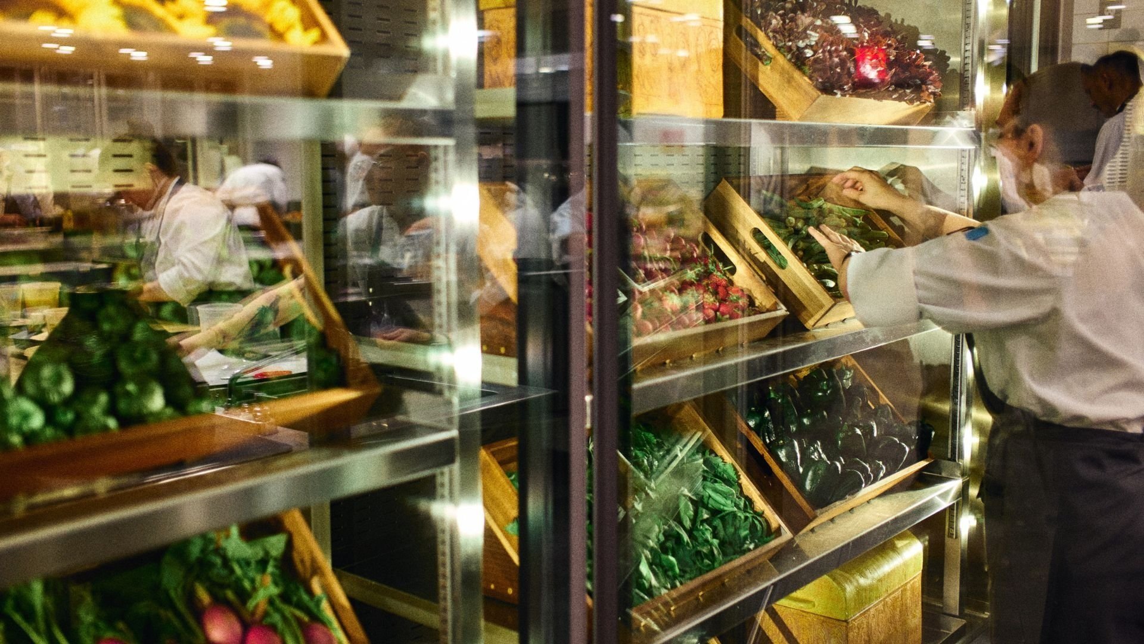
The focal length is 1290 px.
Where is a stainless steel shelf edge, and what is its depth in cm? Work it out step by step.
Pixel: (792, 133)
Edge pixels: (620, 123), (977, 136)
Size in pixels = √((977 - 620)² + (136 - 123)²) = 357 px
Real size ≈ 71.0 cm
Distance from the camera = focal length × real size / size in pixels = 1290 × 71.0 / 357 = 256.6 cm
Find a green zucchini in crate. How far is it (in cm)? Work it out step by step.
Pixel: (830, 436)
Edge pixels: (730, 403), (925, 461)
Size in pixels = √((925 - 730)² + (461 - 403)²) = 203 px
Real size ≈ 44.3 cm
Distance from the camera = focal length × real size / size in pixels = 1290 × 44.3 / 203 = 281.5 cm
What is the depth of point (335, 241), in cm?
238.6
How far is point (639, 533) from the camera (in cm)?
254.2
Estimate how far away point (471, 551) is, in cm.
235.9
